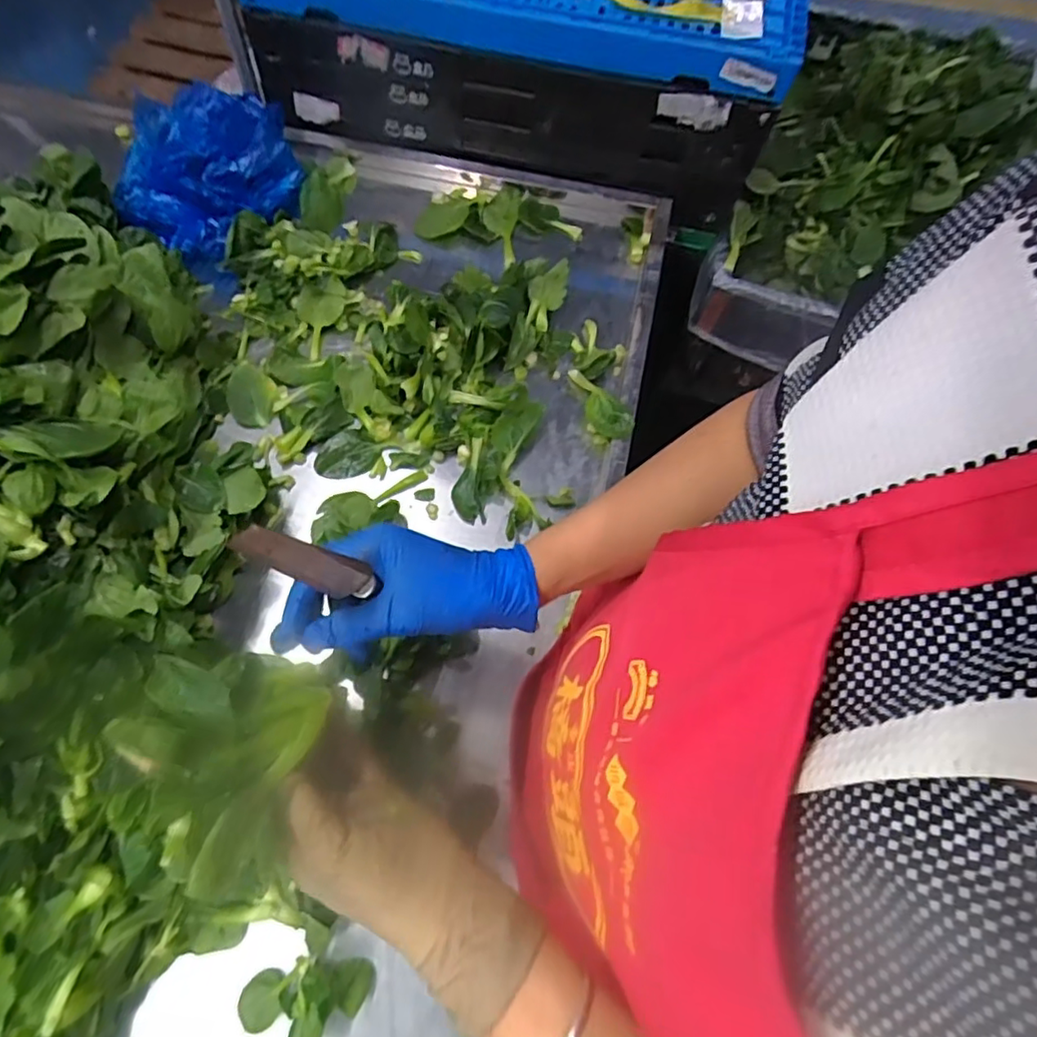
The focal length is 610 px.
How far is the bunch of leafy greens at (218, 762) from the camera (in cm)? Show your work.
Endpoints: (221, 657), (221, 901)
Physical size ≈ 13.5 cm
Size in the image = 901 − 657 = 244 px
Depth = focal length × physical size ÷ size in the image = 610 × 13.5 ÷ 244 = 33.8 cm
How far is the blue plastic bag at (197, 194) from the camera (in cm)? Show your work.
Endpoints: (209, 84), (209, 280)
Physical size ≈ 22.1 cm
Size in the image = 280 − 84 = 196 px
Depth = focal length × physical size ÷ size in the image = 610 × 22.1 ÷ 196 = 68.8 cm
